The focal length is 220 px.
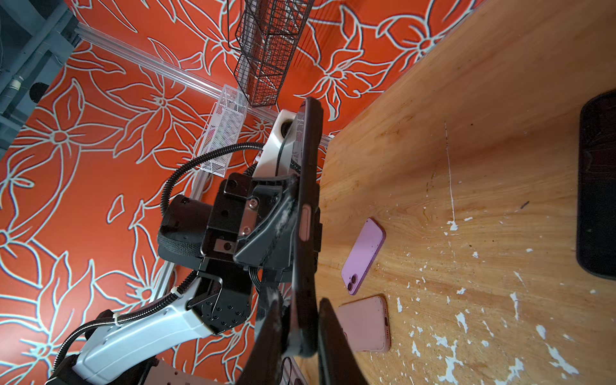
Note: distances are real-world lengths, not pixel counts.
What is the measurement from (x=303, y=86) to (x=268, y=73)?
120mm

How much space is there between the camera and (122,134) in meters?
0.72

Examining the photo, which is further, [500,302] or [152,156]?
[152,156]

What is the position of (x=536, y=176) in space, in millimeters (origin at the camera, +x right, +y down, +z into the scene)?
(248, -9, 227)

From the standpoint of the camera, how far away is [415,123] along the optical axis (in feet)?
1.43

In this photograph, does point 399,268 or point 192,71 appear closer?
point 399,268

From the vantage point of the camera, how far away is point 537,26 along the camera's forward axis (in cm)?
27.3

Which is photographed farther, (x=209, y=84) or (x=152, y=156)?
(x=209, y=84)

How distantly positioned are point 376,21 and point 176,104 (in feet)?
2.31

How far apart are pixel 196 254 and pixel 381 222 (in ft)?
1.12

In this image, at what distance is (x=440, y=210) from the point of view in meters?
0.32

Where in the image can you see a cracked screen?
[597,186]

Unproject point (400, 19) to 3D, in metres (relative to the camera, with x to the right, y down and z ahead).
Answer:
(0.211, -0.331, 0.457)

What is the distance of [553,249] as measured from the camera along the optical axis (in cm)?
19.9

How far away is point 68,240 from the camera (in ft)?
2.06

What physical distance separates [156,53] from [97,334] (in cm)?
80.1

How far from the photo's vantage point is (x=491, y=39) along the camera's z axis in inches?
12.97

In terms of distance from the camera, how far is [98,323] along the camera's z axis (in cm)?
29.0
